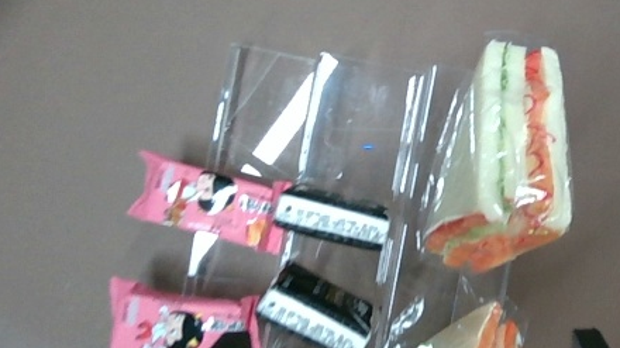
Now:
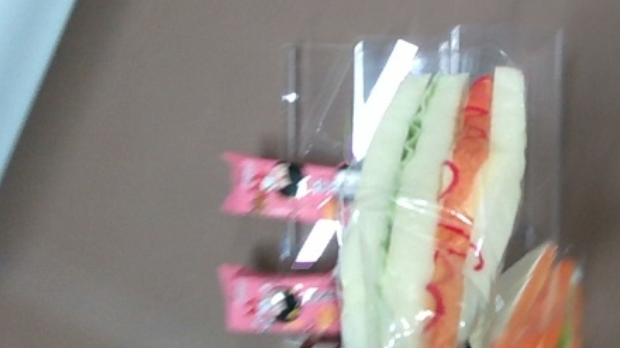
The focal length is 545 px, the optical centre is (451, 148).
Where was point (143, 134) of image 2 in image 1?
[40, 112]
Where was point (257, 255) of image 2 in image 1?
[154, 269]
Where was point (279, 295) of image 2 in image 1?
[179, 320]
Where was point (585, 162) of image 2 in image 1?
hidden
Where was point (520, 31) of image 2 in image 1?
hidden
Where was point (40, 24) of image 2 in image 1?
out of view
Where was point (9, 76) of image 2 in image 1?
out of view
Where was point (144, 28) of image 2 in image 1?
out of view
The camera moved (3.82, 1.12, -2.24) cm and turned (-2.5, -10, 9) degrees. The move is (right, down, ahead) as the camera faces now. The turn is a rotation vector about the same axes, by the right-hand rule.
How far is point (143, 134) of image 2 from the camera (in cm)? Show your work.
Match in image 1: (40, 112)
Lens distortion: small
Corrected for the turn = (40, 112) rotated by (2.5, 10, -9) degrees = (170, 144)
Shift in x = 170 - 143 = 27 px
Pixels from centre = 170 - 451 = -281 px
Depth = (focal length * move right - pixels from centre * move ahead) / shift = (545 * 3.82 - (-281) * (-2.24)) / 27 = (2081.9 - 629.44) / 27 = 1452.46 / 27 = 53.8 cm
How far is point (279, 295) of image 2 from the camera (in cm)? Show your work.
Match in image 1: (179, 320)
Lens distortion: small
Corrected for the turn = (179, 320) rotated by (2.5, 10, -9) degrees = (317, 315)
Shift in x = 317 - 279 = 38 px
Pixels from centre = 317 - 451 = -134 px
Depth = (focal length * move right - pixels from centre * move ahead) / shift = (545 * 3.82 - (-134) * (-2.24)) / 38 = (2081.9 - 300.16) / 38 = 1781.74 / 38 = 46.9 cm
